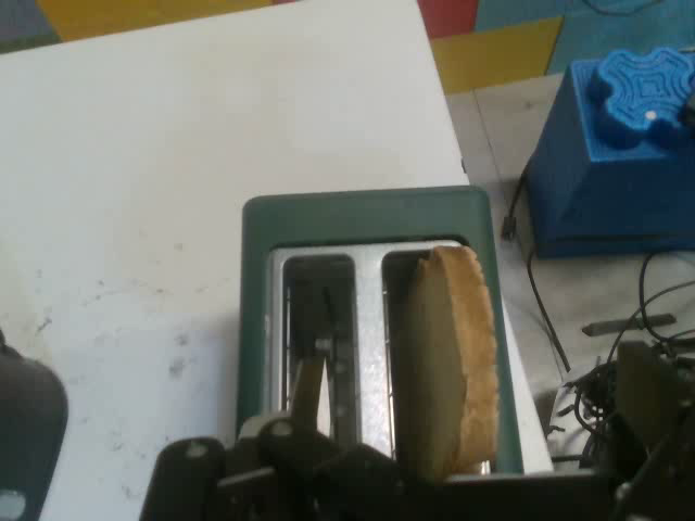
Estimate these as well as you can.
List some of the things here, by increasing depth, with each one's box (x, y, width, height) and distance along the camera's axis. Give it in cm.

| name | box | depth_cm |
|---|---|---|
| bread slice | [393, 246, 105, 236] | 26.7 |
| black plastic object | [0, 333, 67, 188] | 41.2 |
| blue plastic box | [528, 48, 167, 209] | 79.5 |
| black plastic object | [582, 314, 95, 22] | 100.5 |

